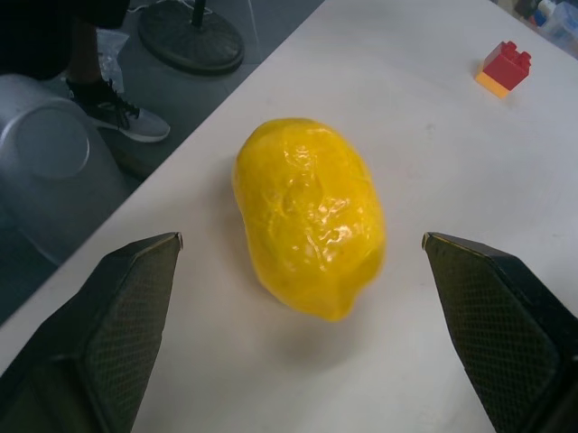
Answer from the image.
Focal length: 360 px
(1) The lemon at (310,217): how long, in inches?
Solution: At its longest, the lemon at (310,217) measures roughly 2.9 inches.
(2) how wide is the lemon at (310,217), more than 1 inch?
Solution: yes
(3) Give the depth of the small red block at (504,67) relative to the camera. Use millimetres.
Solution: The small red block at (504,67) has a depth from the camera of 299 millimetres.
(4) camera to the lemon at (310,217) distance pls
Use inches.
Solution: The lemon at (310,217) sits 4.5 inches from the camera.
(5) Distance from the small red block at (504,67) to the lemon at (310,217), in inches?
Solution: A string stretched from the lemon at (310,217) to the small red block at (504,67) would measure 11.3 inches.
